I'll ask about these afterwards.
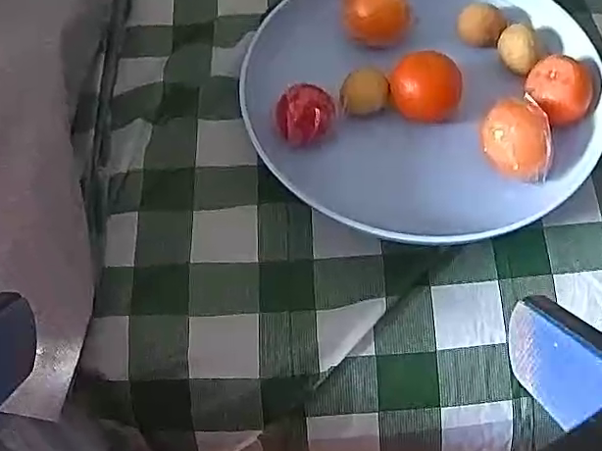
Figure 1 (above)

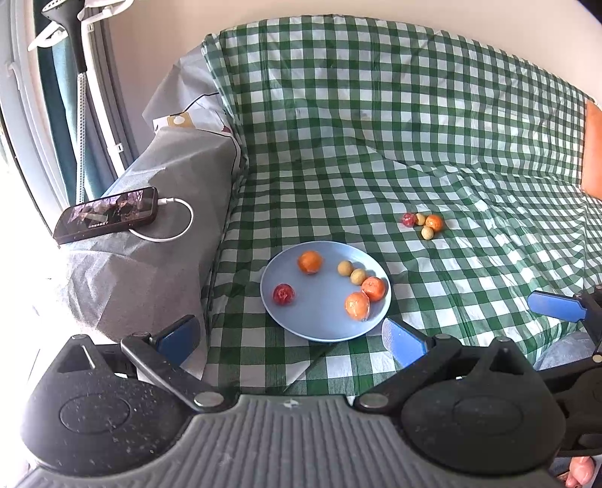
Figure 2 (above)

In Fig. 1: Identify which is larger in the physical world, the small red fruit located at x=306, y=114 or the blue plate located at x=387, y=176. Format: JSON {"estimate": "blue plate"}
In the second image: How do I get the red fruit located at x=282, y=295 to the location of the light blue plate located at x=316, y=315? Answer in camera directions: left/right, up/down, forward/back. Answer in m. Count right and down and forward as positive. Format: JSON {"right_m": 0.048, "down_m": 0.030, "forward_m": -0.002}
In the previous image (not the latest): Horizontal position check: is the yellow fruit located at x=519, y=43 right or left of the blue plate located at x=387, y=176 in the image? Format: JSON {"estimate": "right"}
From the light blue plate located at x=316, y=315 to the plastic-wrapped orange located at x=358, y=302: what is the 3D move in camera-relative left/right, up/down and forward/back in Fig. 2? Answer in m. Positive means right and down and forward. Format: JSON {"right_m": 0.057, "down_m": -0.022, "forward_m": -0.018}
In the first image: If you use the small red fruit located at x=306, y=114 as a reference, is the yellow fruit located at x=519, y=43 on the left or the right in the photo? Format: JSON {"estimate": "right"}
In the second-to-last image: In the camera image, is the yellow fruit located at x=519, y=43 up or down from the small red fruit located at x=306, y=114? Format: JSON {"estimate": "up"}
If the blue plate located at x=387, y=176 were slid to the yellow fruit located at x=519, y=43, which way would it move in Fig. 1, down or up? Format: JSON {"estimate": "up"}
